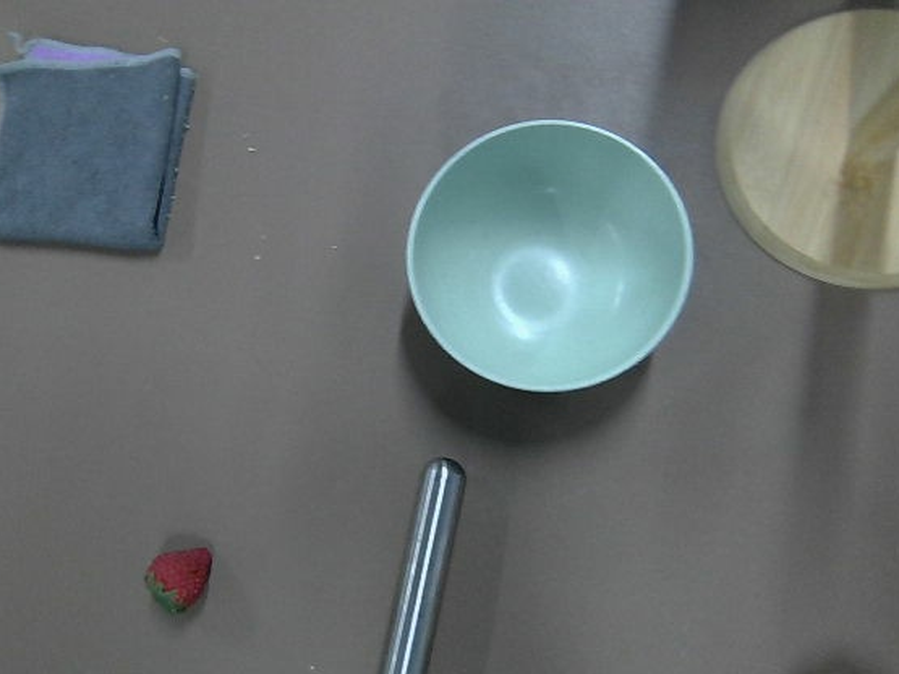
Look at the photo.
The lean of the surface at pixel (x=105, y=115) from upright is 88 degrees.
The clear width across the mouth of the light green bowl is 12.6 cm.
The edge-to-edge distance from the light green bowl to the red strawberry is 17.0 cm.
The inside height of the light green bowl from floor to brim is 5.0 cm.
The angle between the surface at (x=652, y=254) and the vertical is 30 degrees.
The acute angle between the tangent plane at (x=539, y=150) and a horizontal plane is 67 degrees.
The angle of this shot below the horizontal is 77 degrees.
